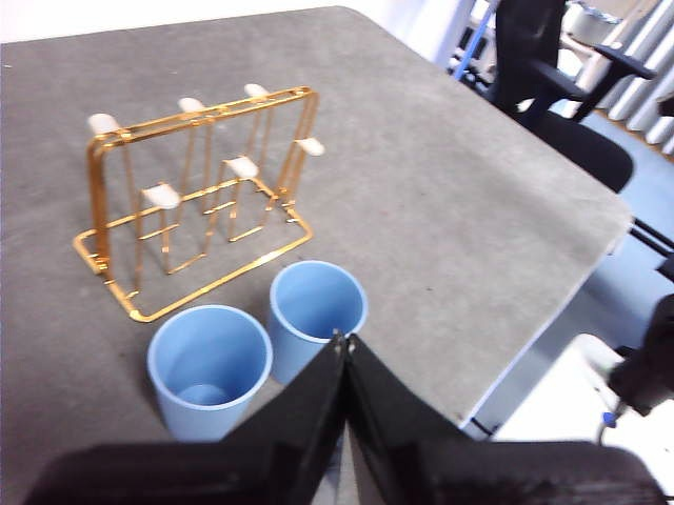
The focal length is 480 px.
distance camera to the spot at pixel (542, 215) = 77 cm
estimated depth of the spot at pixel (427, 18) = 142 cm
d(the spot at pixel (28, 268), the spot at pixel (542, 215)) = 70 cm
depth reading for the spot at pixel (21, 485) = 35 cm
nearer item, the spot at pixel (171, 344) vs the spot at pixel (28, 268) = the spot at pixel (171, 344)
sensor-to-spot at pixel (459, 187) distance = 76 cm
